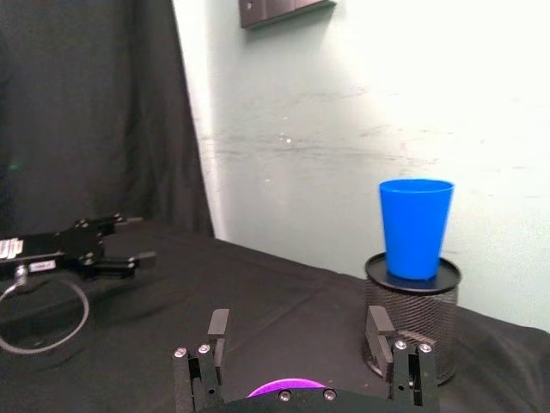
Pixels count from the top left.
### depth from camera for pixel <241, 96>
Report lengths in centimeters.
96.9

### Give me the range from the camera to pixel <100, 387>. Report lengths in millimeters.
321

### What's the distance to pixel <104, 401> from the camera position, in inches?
12.0

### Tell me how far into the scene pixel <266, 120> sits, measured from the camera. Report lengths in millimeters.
929

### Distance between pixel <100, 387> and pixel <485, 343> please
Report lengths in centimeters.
38.5

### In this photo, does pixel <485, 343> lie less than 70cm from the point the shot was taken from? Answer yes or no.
Yes.

